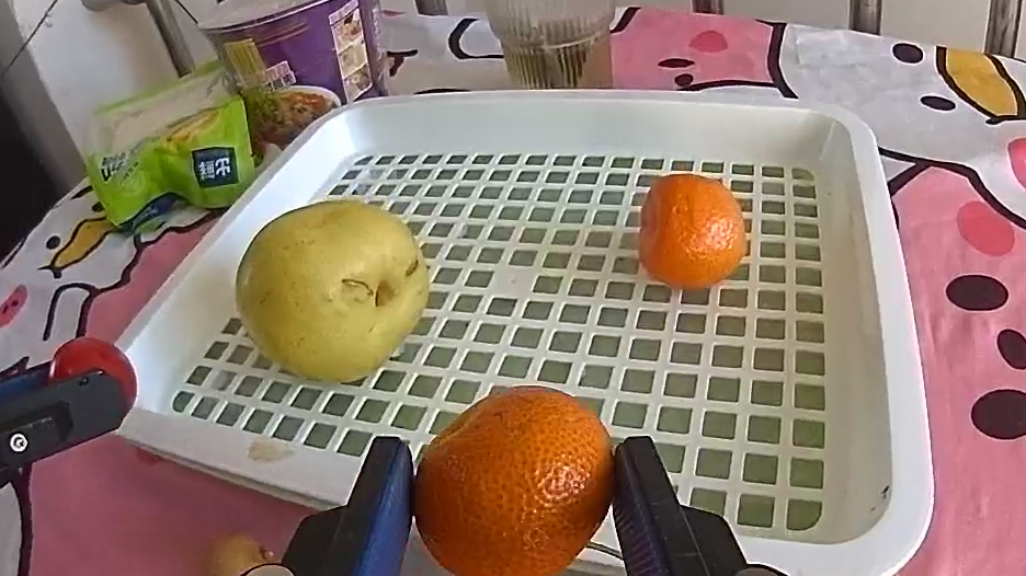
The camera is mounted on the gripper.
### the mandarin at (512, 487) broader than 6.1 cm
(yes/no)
No.

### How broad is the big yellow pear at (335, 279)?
Approx. 6.9 cm.

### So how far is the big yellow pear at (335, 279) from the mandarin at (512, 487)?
Approx. 13.3 cm.

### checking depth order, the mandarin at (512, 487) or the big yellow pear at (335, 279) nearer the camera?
The mandarin.

